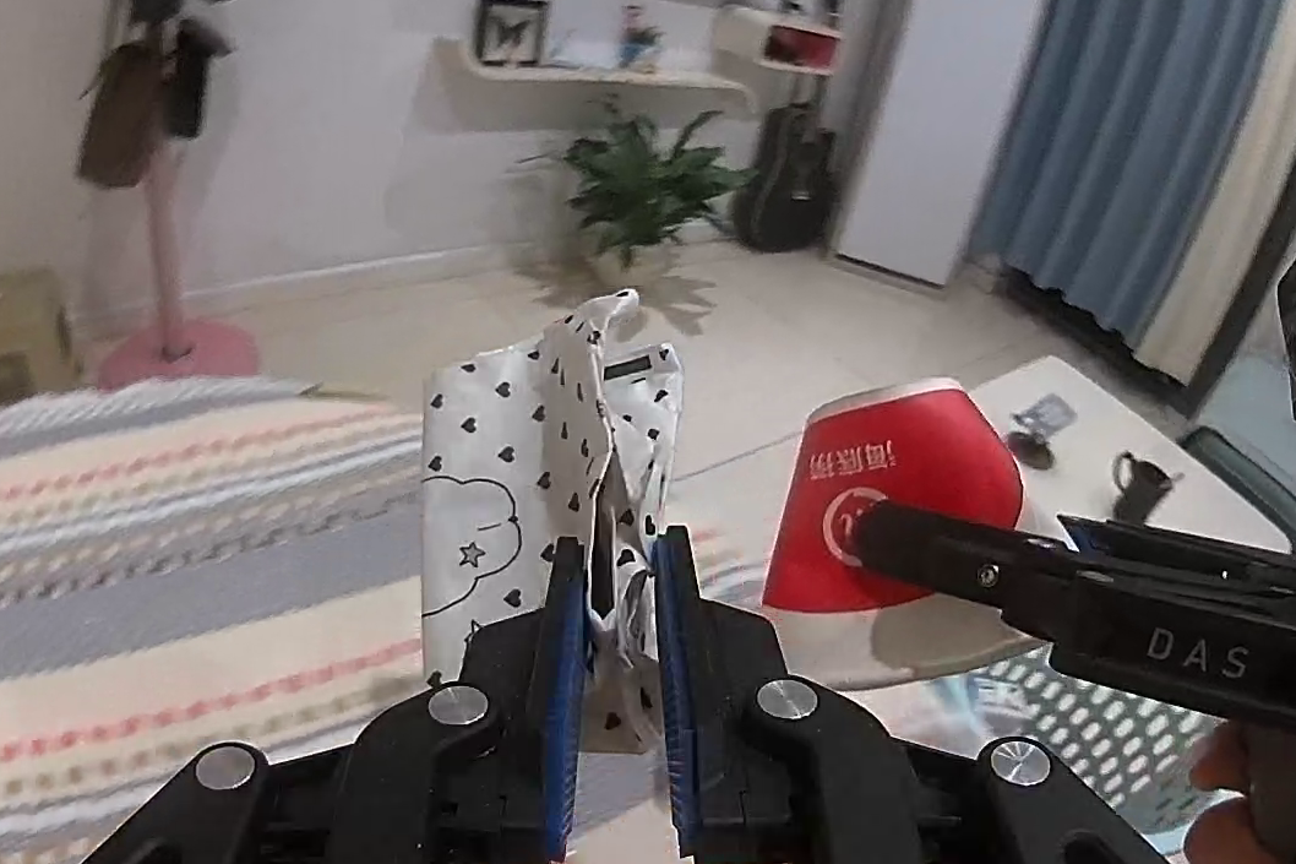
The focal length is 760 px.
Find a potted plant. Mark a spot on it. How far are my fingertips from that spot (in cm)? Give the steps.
Where the fingertips would meet: pixel (625, 569), depth ≈ 13.1 cm
Potted plant: pixel (636, 199), depth ≈ 188.8 cm
Forward = object depth - fingertip depth = 188.8 - 13.1 = 175.7 cm
Right of the fingertips ≈ 2.3 cm
Down from the fingertips ≈ -47.7 cm
Total distance = √(forward² + right² + down²) = √(175.7² + 2.3² + (-47.7)²) = 182.1 cm
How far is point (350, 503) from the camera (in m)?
0.315
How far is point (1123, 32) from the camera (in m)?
2.119
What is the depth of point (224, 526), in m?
0.284
